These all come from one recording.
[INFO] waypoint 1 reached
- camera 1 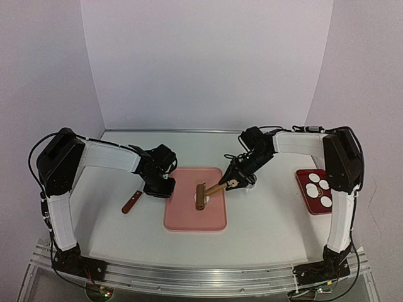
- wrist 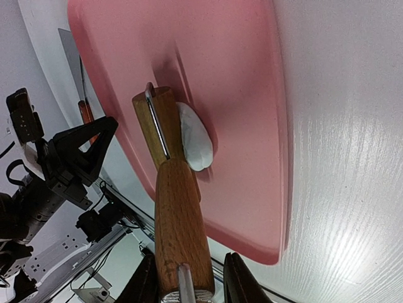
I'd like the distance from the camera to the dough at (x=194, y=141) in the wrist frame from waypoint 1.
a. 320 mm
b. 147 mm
b.

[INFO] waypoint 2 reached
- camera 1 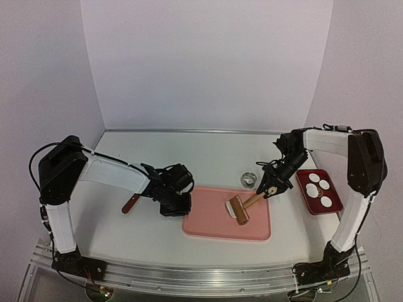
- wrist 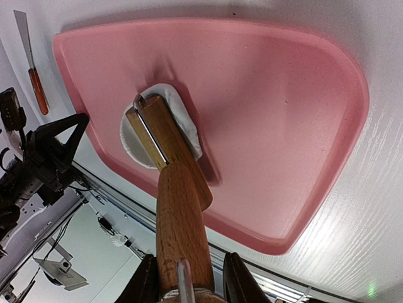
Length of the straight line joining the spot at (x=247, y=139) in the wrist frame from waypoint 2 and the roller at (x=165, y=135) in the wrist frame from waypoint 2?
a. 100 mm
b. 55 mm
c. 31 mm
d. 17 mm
b.

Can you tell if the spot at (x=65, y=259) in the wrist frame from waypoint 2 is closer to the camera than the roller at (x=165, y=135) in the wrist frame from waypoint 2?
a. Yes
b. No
b.

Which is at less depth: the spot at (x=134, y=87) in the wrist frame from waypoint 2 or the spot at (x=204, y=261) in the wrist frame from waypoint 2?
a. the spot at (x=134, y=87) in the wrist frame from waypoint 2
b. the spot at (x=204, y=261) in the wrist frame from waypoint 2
b.

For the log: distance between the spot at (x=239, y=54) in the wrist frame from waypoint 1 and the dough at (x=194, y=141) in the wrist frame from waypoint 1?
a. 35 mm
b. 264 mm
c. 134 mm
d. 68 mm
d.

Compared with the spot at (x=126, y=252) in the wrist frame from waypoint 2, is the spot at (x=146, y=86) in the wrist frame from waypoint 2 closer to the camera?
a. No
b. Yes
b.

